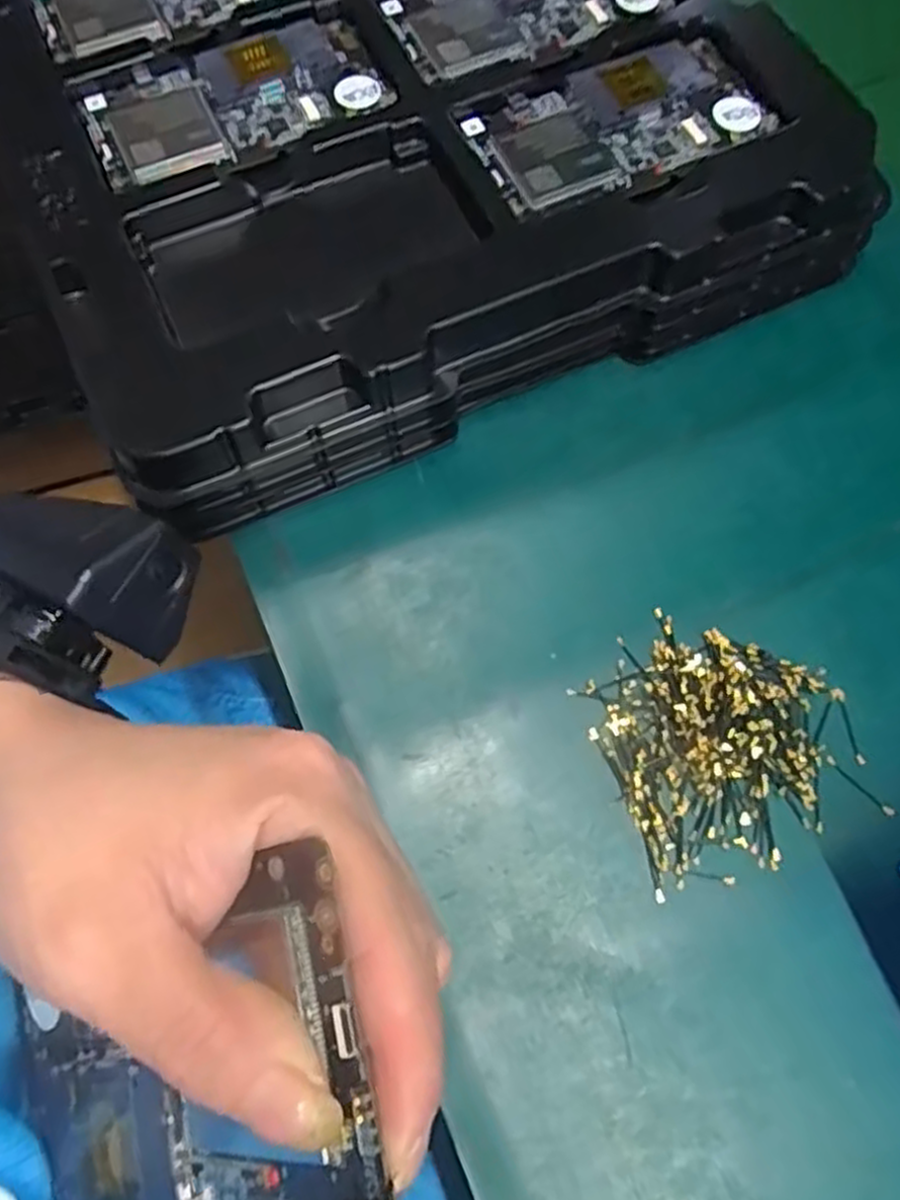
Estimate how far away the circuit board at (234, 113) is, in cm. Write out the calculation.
Opposite edges: (89, 135), (373, 66)
Actual size: about 12.8 cm
Size in pixels = sqrt((373 - 89)^2 + (135 - 66)^2) = 292 px
Focal length: about 780 px
Depth = focal length * actual size / size in pixels = 780 * 12.8 / 292 = 34.2 cm
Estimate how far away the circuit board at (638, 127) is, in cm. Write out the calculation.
Opposite edges: (489, 171), (745, 86)
Actual size: about 11.5 cm
Size in pixels = sqrt((745 - 489)^2 + (171 - 86)^2) = 270 px
Depth = focal length * actual size / size in pixels = 780 * 11.5 / 270 = 33.2 cm
